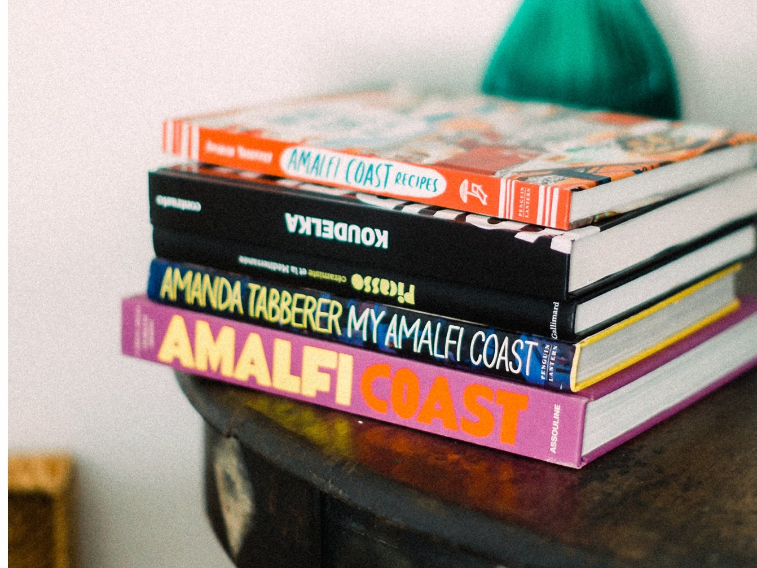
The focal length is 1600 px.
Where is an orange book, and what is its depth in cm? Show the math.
Position in the image: (468, 151)
Edge pixels: (163, 134), (745, 166)
Span in pixels = sqrt((745 - 163)^2 + (166 - 134)^2) = 583 px
Physical span: about 37.3 cm
Distance = focal length * physical span / span in pixels = 1600 * 37.3 / 583 = 102.4 cm
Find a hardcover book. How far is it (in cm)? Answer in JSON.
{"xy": [449, 387], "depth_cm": 93.4}
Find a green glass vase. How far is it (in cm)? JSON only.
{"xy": [585, 12], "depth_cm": 130.5}
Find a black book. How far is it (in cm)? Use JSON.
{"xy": [444, 231], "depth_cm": 93.6}
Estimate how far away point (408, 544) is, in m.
0.866
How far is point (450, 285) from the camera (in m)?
0.940
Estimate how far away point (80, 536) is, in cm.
156.0
